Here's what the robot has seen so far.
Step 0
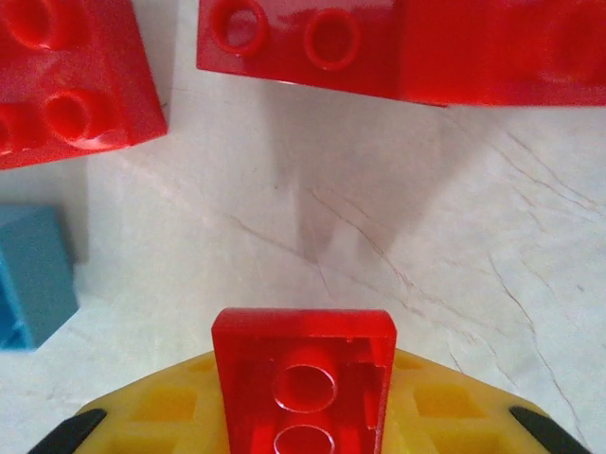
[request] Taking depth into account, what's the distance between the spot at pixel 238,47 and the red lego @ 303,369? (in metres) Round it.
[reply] 0.06 metres
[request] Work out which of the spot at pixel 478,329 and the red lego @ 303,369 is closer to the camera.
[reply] the red lego @ 303,369
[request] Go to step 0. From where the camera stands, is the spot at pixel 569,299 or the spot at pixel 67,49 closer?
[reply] the spot at pixel 67,49
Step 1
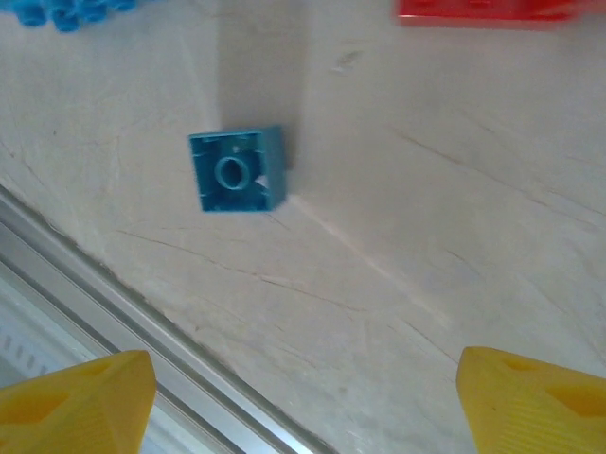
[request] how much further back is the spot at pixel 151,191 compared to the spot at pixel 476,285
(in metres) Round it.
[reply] 0.03 metres
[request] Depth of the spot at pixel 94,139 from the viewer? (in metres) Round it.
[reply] 0.19 metres
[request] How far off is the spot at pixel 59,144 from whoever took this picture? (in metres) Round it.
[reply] 0.19 metres
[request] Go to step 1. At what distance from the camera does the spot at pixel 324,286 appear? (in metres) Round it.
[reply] 0.17 metres
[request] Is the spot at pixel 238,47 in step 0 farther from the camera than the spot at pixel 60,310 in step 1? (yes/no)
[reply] no
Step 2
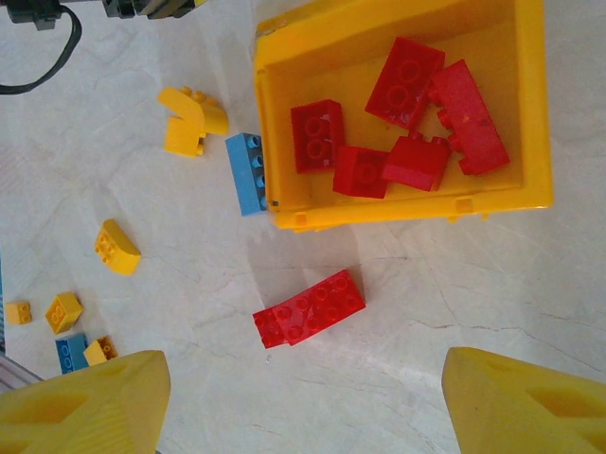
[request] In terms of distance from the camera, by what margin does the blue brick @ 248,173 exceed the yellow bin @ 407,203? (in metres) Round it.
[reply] 0.10 metres
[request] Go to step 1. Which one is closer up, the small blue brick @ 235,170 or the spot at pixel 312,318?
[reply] the small blue brick @ 235,170
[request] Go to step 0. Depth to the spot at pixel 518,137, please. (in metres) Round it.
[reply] 0.09 metres
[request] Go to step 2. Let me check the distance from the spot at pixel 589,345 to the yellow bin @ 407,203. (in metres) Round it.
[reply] 0.15 metres
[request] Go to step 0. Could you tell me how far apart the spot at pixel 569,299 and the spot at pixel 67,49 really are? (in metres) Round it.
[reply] 0.13 metres
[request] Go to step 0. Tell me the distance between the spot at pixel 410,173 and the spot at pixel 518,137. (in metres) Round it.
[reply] 0.03 metres
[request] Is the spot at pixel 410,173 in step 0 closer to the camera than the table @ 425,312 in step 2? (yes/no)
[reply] yes
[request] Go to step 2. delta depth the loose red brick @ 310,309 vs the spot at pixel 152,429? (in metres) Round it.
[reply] 0.19 metres
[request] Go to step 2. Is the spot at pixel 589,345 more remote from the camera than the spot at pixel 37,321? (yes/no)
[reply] no
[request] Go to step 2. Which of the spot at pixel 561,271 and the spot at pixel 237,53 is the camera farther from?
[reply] the spot at pixel 237,53
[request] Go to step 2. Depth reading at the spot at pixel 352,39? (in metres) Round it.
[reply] 0.23 metres
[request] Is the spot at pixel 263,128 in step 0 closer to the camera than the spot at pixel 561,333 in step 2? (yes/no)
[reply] yes
